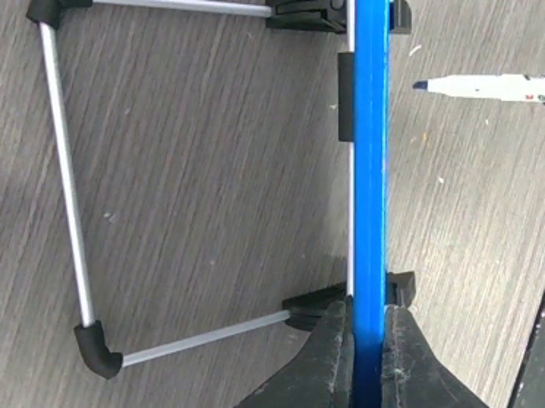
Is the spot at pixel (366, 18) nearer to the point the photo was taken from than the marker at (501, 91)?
yes

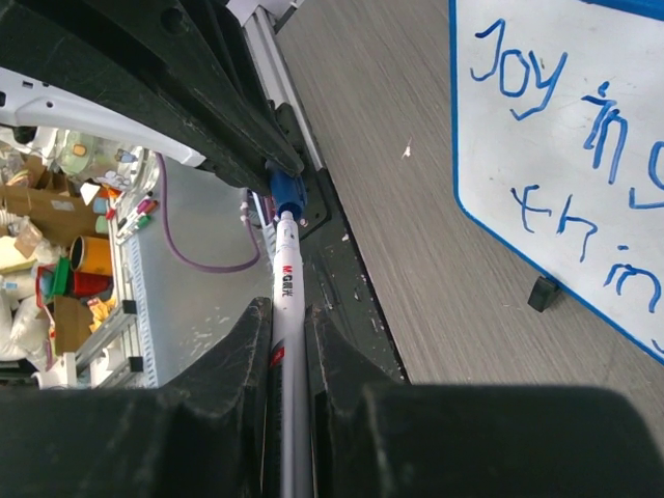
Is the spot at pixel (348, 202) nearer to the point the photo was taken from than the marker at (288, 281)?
no

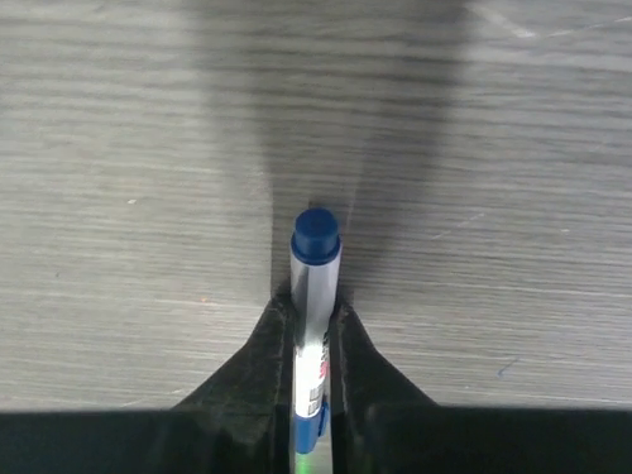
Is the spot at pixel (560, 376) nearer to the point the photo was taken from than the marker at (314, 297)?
no

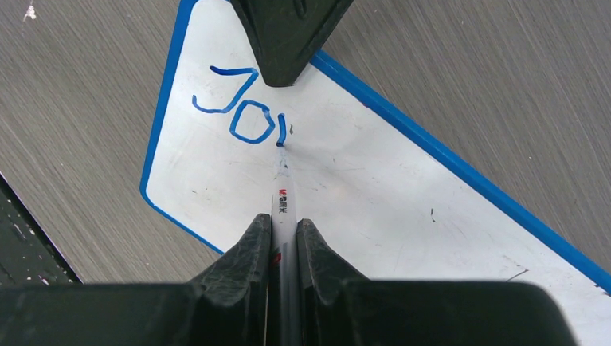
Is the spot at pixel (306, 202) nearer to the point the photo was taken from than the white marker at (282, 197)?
no

